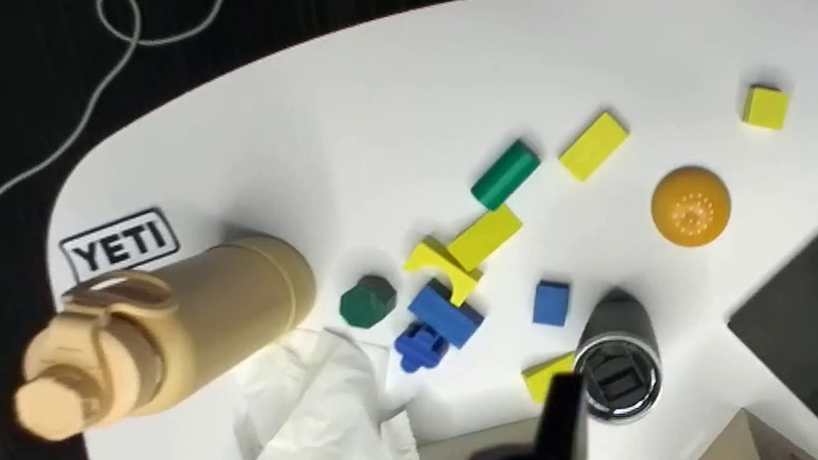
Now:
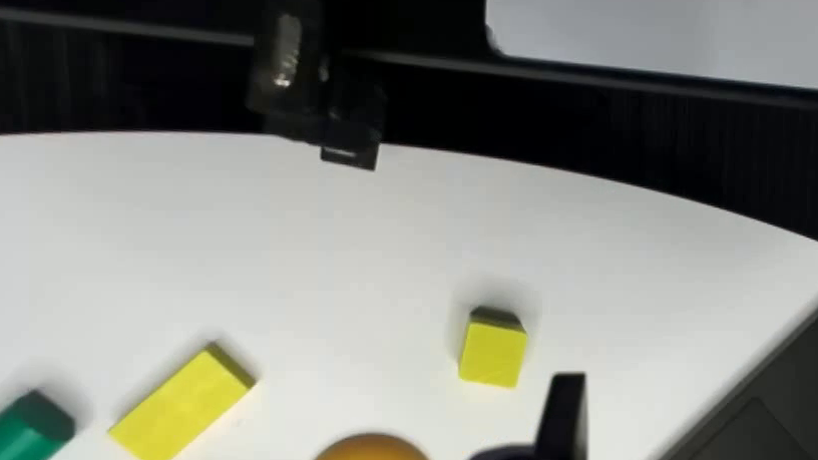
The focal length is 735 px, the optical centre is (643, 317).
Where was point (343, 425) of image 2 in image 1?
[676, 160]
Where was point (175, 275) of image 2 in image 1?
[586, 69]
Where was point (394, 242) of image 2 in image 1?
[704, 43]
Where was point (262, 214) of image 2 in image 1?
[630, 30]
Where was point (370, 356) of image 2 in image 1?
[690, 117]
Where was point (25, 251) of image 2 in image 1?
[514, 58]
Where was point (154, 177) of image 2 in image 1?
[575, 11]
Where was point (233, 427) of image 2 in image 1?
[616, 161]
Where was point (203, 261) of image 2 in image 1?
[600, 60]
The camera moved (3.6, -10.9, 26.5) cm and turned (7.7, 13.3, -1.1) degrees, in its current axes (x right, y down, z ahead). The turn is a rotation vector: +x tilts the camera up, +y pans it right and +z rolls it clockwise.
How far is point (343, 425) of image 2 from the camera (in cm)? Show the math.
In image 1: (676, 160)
Lens distortion: small
Without the rotation = (676, 160) rotated by (-7.7, -13.3, 1.1) degrees = (507, 259)
Parallax in y = 259 - 425 = -166 px
Pixels from centre = 259 - 317 = -58 px
Depth = (focal length * move down - pixels from centre * move ahead) / parallax = (735 * (-10.9) - (-58) * 26.5) / (-166) = (-8011.5 - (-1537)) / (-166) = -6474.5 / (-166) = 39.0 cm
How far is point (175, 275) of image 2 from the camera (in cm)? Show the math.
In image 1: (586, 69)
Lens distortion: small
Without the rotation = (586, 69) rotated by (-7.7, -13.3, 1.1) degrees = (417, 164)
Parallax in x = 417 - 175 = 242 px
Pixels from centre = 417 - 643 = -226 px
Depth = (focal length * move right - pixels from centre * move ahead) / parallax = (735 * 3.6 - (-226) * 26.5) / 242 = (2646 - (-5989)) / 242 = 8635 / 242 = 35.7 cm
